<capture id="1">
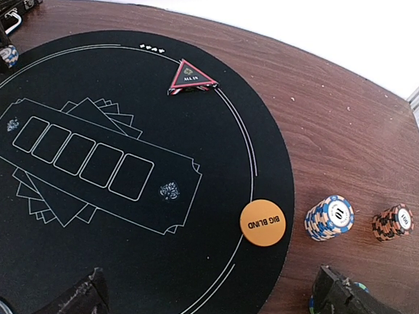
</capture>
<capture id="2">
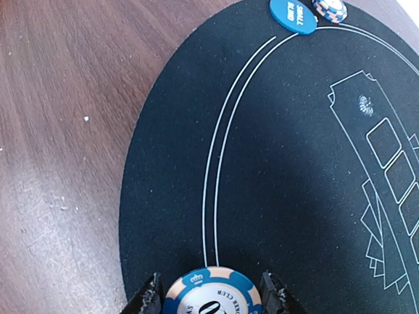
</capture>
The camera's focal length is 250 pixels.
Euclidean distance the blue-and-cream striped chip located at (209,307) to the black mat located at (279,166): 9.5 centimetres
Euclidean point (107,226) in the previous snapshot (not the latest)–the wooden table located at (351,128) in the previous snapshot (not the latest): 36.0 centimetres
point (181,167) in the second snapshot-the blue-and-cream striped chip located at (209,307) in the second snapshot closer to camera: the blue-and-cream striped chip located at (209,307) in the second snapshot
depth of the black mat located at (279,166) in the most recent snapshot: 14.9 centimetres
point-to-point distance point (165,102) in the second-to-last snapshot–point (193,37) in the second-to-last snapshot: 16.1 centimetres
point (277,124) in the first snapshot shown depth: 31.3 centimetres
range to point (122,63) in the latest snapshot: 14.6 centimetres
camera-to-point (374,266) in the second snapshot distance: 14.7 centimetres
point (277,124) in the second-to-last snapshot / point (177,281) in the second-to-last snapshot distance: 22.6 centimetres
